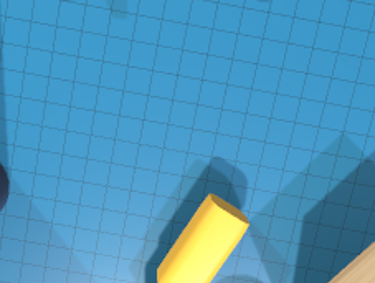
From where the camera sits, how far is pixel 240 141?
0.759ft

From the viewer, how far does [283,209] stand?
23.8 cm

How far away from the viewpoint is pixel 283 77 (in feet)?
0.74

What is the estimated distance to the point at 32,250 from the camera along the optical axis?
0.23m

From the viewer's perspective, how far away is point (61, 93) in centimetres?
22.3

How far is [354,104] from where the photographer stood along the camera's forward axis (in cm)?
23.1

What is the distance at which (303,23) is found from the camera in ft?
0.73
